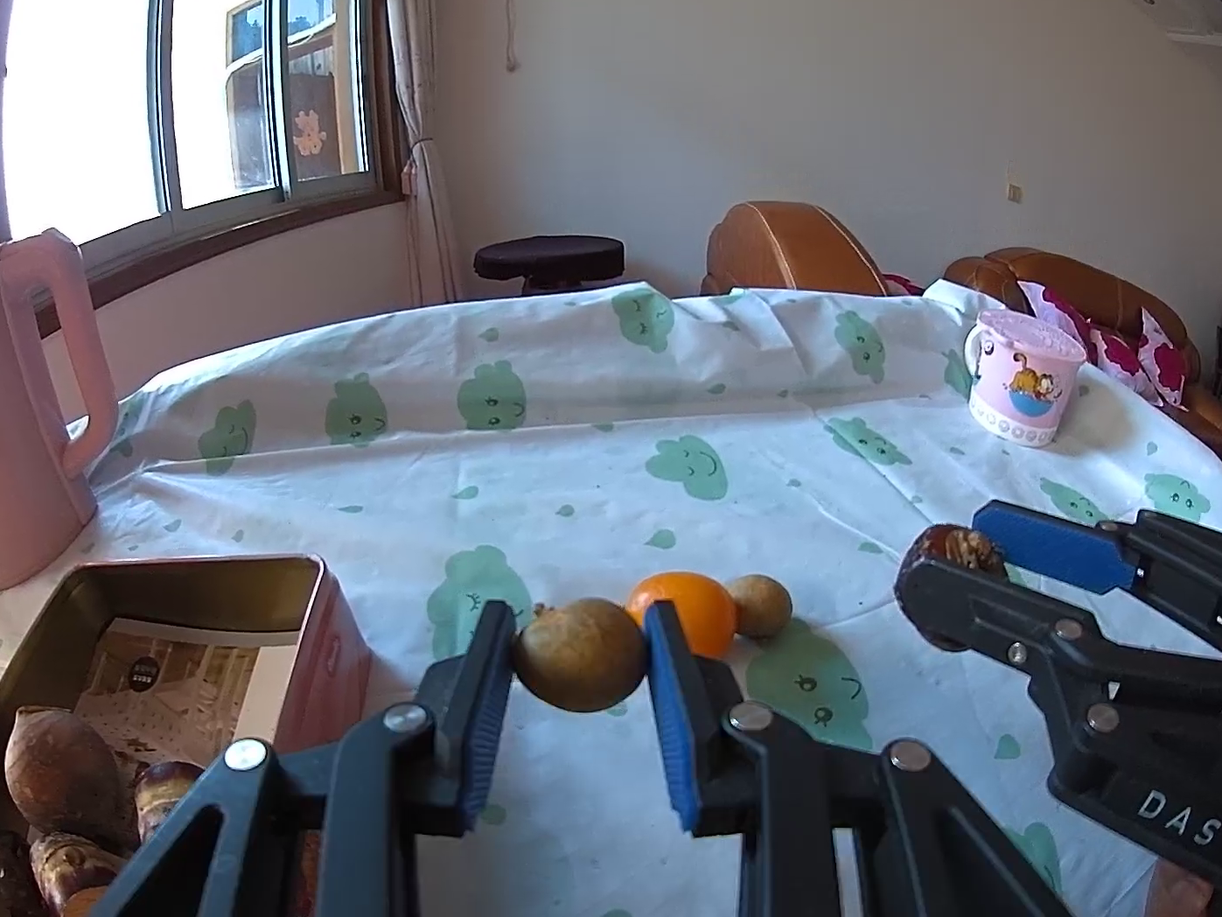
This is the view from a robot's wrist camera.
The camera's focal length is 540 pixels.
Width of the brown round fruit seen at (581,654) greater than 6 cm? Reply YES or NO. NO
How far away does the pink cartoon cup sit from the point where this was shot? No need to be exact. roughly 28 cm
